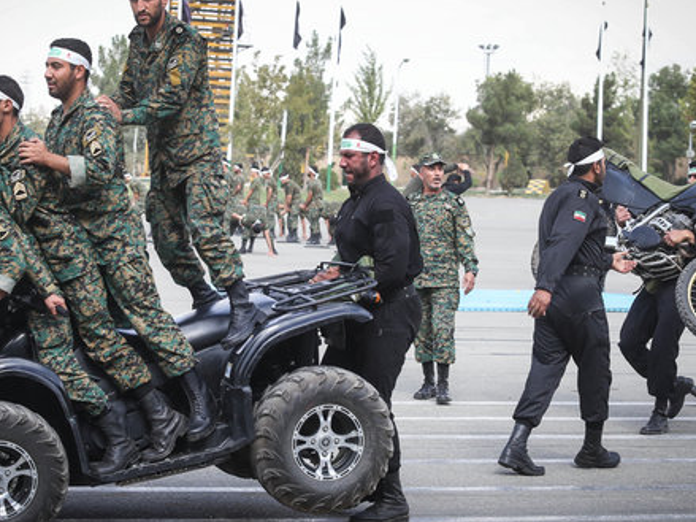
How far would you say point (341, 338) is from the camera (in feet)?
23.9

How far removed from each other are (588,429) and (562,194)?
163 cm

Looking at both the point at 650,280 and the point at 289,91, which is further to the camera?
the point at 289,91

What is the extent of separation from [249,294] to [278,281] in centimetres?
34

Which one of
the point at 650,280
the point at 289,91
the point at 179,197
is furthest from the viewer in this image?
the point at 289,91

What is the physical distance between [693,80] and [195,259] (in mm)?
64984

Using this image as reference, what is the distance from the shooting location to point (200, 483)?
8.04 meters

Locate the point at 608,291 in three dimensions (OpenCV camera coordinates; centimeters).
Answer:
(460, 53, 2284)

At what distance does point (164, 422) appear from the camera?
6685mm

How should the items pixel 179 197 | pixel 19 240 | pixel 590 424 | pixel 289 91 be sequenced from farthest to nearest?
pixel 289 91 > pixel 590 424 > pixel 179 197 > pixel 19 240

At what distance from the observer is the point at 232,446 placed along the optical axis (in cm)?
674

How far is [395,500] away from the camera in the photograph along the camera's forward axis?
7187 mm

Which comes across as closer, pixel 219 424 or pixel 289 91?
pixel 219 424

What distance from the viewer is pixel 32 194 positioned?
6469mm

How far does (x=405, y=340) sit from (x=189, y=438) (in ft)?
4.65

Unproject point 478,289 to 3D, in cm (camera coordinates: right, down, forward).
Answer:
(227, 50, 2241)

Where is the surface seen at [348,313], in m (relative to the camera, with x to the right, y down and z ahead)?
(0.00, 0.29, 7.03)

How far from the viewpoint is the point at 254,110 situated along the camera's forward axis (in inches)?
2505

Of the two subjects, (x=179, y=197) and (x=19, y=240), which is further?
(x=179, y=197)

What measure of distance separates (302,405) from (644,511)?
2238mm

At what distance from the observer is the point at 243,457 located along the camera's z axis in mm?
7097

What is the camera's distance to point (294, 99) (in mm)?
64064

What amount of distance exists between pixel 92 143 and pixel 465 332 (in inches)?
424
